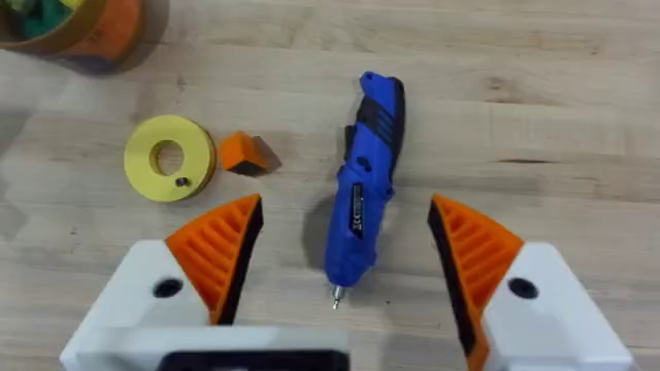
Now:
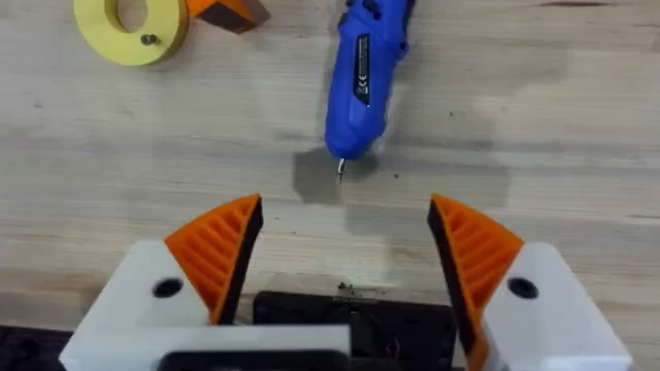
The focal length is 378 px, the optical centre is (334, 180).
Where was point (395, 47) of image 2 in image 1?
[383, 192]
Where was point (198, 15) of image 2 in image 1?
[228, 169]
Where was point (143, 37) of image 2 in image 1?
[178, 179]
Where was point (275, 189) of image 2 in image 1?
[276, 313]
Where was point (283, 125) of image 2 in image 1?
[287, 253]
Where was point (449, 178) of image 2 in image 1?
[436, 305]
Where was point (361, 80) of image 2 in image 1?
[355, 219]
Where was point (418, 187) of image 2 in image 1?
[408, 313]
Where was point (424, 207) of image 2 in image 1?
[415, 333]
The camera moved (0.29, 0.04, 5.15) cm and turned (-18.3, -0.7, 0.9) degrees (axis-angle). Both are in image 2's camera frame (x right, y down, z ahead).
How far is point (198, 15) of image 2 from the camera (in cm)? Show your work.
Match in image 1: (228, 169)
Lens distortion: small
Without the rotation = (228, 169) rotated by (18.3, 0.7, -0.9) degrees = (225, 45)
Parallax in y = 45 - 15 = 30 px
Pixels from centre = 45 - 180 = -135 px
Depth = (focal length · move down - pixels from centre · move ahead) / parallax = (378 · 0.04 - (-135) · 5.15) / 30 = (15.12 - (-695.25)) / 30 = 710.37 / 30 = 23.7 cm
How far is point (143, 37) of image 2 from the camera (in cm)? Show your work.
Match in image 1: (178, 179)
Lens distortion: small
Without the rotation = (178, 179) rotated by (18.3, 0.7, -0.9) degrees = (174, 57)
Parallax in x = 174 - 143 = 31 px
Pixels from centre = 174 - 334 = -160 px
Depth = (focal length · move right - pixels from centre · move ahead) / parallax = (378 · 0.29 - (-160) · 5.15) / 31 = (109.62 - (-824)) / 31 = 933.62 / 31 = 30.1 cm
